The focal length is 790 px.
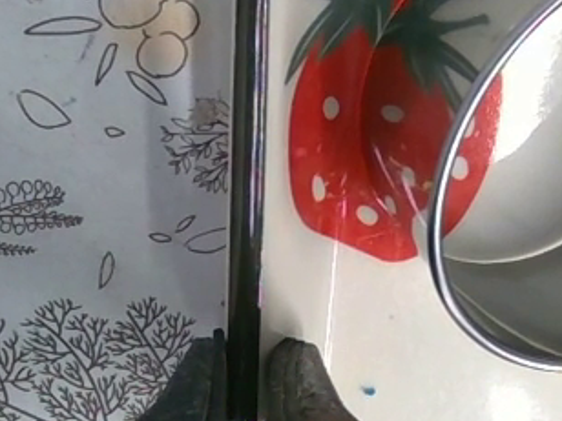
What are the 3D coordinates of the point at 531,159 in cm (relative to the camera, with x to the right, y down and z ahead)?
(4.8, -1.0, 15.2)

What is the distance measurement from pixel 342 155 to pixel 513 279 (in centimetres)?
4.5

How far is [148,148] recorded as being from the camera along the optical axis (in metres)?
0.136

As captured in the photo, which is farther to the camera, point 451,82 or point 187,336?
point 187,336

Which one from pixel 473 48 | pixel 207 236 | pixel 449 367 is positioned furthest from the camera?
pixel 449 367

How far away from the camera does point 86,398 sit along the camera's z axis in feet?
0.503

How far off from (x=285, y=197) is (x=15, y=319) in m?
0.055

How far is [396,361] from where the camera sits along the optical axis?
16.6 centimetres

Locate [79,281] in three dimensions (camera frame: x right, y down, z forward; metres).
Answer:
(-0.037, 0.013, 0.143)

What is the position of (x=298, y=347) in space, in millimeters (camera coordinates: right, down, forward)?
(3, 23, 130)

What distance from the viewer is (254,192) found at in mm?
141

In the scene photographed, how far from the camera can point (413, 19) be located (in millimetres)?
131

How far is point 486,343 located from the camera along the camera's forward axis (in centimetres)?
13.9

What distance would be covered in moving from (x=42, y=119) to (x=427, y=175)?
6.4 centimetres

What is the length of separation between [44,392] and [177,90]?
65 millimetres

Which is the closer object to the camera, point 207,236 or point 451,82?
point 451,82

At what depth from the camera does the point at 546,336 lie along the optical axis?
5.83 inches

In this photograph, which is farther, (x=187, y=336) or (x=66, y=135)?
(x=187, y=336)

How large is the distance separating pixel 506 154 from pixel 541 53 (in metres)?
0.019

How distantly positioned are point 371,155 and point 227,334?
0.136 ft

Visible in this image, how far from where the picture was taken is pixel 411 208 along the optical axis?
0.139 metres

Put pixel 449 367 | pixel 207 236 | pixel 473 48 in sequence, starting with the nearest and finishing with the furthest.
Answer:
pixel 473 48 → pixel 207 236 → pixel 449 367

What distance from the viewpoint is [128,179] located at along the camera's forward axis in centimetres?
13.8
